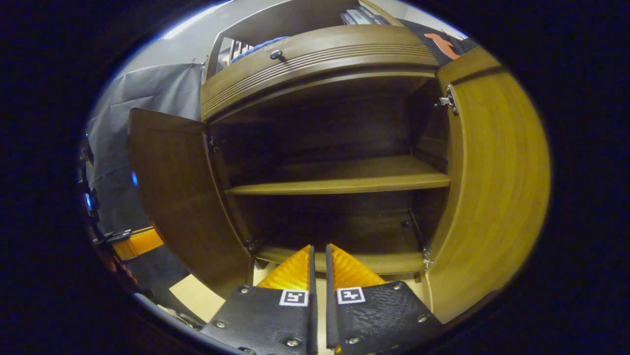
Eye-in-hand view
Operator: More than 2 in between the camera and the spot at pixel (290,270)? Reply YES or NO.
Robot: YES.
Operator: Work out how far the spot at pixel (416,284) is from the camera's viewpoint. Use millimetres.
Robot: 297 mm.
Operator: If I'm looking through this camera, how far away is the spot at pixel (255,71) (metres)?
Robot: 0.232 m.
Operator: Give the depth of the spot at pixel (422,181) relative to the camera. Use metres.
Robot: 0.240 m.
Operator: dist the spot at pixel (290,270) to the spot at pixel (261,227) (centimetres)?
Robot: 47.0 cm.
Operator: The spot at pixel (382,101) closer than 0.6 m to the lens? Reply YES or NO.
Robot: YES.
